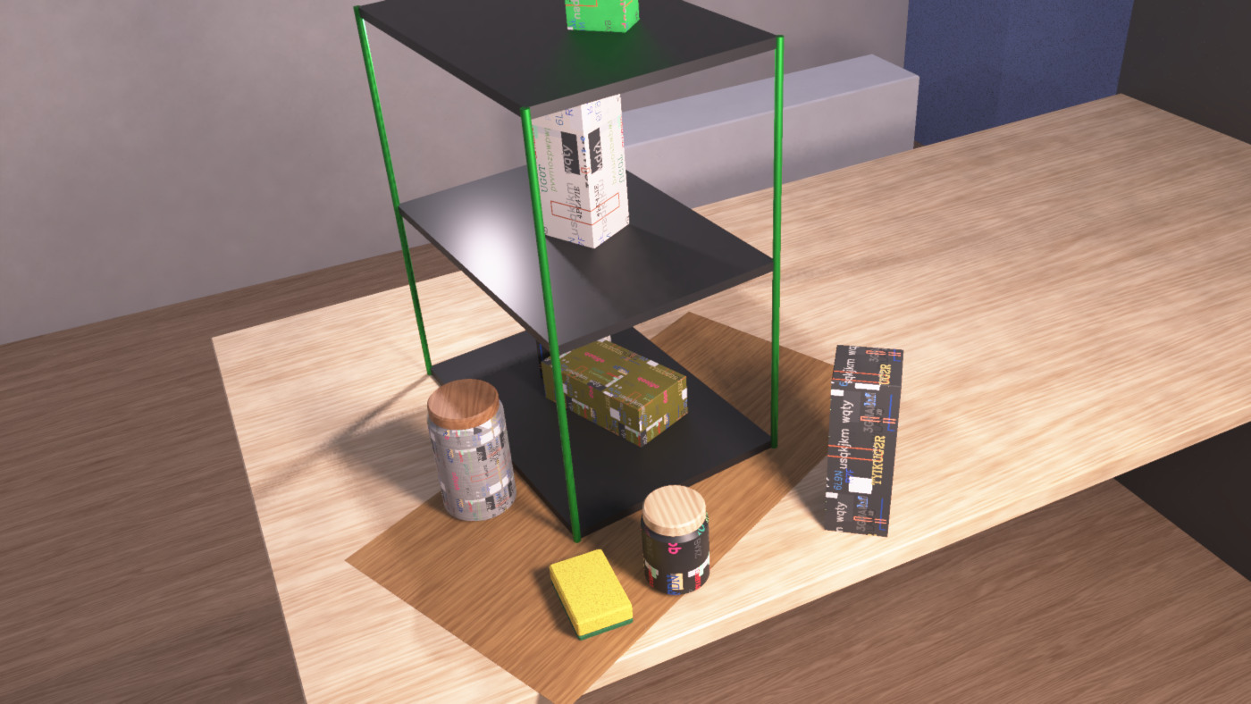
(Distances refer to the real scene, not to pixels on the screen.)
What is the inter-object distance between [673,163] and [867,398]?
1402 millimetres

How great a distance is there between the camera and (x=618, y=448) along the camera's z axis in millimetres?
1317

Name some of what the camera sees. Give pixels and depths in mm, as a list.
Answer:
- box (862, 439): 1114 mm

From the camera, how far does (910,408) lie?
1365mm

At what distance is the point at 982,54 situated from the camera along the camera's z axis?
11.908ft

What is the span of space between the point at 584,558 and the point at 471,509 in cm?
15.7

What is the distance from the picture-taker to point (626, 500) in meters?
1.239

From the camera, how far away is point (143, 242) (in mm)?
3306

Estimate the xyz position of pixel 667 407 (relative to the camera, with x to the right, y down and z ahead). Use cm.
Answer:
(5.1, 6.8, 132.9)

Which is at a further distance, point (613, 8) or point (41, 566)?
point (41, 566)

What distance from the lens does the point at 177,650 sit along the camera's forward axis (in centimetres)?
224.1

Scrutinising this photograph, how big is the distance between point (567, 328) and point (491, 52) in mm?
277

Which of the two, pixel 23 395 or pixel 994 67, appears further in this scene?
pixel 994 67

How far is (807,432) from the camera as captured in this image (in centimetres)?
133.7

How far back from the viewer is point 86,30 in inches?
116.69

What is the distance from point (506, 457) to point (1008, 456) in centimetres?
58.2

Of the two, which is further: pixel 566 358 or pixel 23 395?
pixel 23 395

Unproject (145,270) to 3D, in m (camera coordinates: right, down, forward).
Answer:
(-1.468, -0.250, 3.350)
